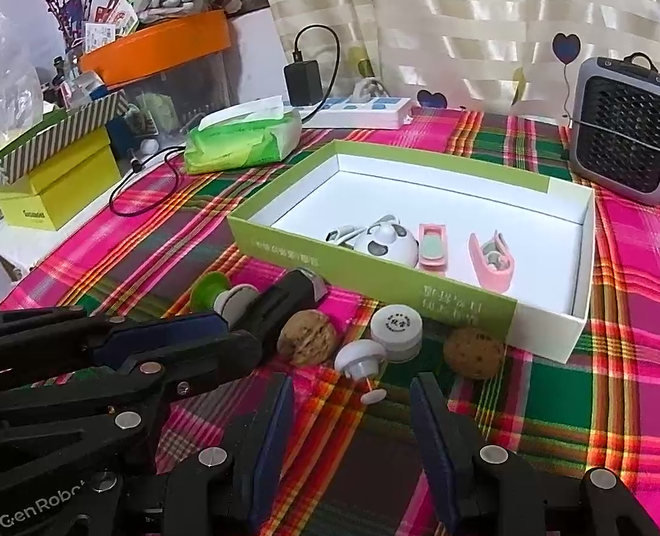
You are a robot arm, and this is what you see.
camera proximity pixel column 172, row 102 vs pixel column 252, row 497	pixel column 252, row 497
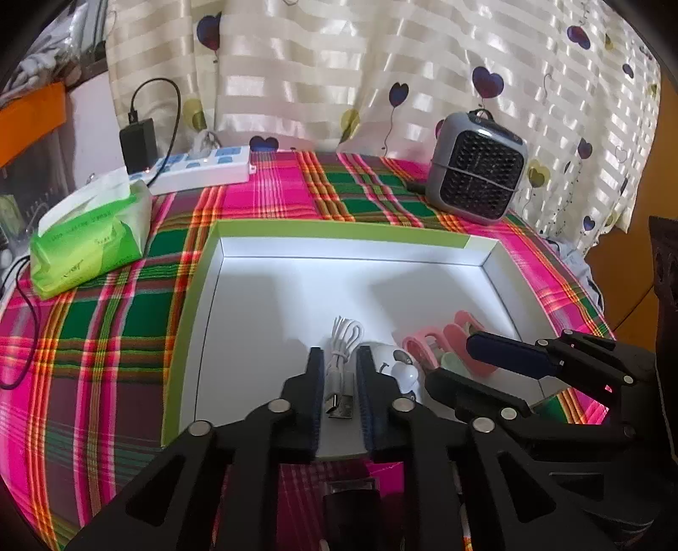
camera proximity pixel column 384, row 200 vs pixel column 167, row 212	pixel column 167, row 212
